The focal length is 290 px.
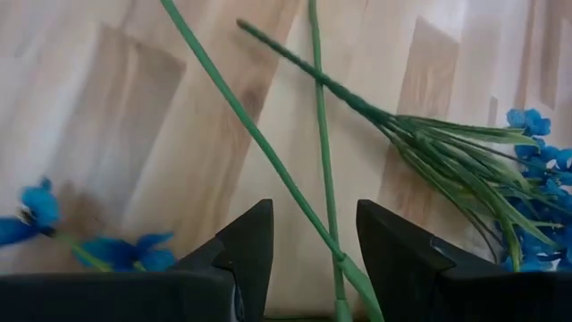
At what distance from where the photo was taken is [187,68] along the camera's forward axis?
146 millimetres

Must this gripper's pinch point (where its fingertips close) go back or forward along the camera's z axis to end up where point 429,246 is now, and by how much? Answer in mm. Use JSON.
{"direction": "back", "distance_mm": 40}

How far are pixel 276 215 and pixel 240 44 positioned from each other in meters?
0.096

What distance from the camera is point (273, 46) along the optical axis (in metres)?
0.165

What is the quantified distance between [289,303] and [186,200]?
3.02 inches

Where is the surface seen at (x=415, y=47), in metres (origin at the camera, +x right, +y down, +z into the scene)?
(0.093, -0.086, 0.213)

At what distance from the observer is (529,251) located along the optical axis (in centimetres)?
19.5

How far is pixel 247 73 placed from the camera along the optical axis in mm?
159

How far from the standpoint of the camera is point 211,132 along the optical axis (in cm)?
14.8

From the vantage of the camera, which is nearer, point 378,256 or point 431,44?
point 378,256

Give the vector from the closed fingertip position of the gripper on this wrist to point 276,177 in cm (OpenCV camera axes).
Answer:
(-1.7, -1.2, 5.0)

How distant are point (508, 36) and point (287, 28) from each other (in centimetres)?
22.6

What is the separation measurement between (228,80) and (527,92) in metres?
0.279

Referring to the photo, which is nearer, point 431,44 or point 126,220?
point 126,220

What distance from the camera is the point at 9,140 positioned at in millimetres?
115

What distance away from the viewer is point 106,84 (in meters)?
0.131

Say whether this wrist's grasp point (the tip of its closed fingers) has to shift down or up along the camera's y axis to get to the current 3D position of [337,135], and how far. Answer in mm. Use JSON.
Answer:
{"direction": "up", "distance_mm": 36}

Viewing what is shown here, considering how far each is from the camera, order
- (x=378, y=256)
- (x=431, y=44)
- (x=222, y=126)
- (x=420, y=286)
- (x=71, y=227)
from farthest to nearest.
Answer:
(x=431, y=44) > (x=222, y=126) > (x=71, y=227) > (x=378, y=256) > (x=420, y=286)

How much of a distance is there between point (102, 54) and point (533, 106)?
342 millimetres

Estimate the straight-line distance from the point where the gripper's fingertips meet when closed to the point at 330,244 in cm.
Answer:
6.0

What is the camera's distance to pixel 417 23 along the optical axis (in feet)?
0.713

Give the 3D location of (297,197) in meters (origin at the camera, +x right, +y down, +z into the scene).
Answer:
(0.004, 0.018, 0.160)

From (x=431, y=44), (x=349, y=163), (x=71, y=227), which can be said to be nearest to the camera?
(x=71, y=227)

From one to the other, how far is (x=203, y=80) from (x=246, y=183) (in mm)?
57

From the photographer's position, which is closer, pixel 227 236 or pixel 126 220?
pixel 227 236

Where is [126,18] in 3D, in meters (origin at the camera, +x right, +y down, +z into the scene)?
(-0.078, -0.070, 0.137)

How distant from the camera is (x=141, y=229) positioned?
0.428 feet
